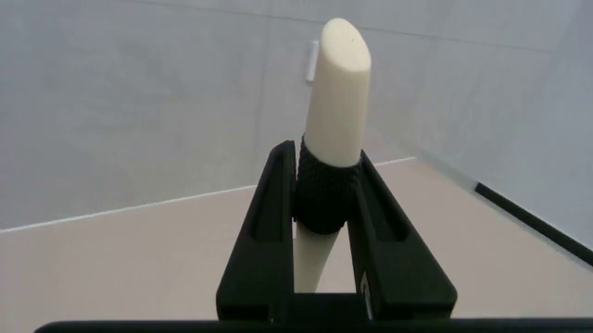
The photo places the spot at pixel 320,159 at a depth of 9.2 centimetres.
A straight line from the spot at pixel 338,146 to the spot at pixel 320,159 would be 0.7 centimetres long.
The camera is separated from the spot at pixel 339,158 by 9.0 centimetres.
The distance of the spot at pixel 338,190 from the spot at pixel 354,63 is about 3.7 centimetres.
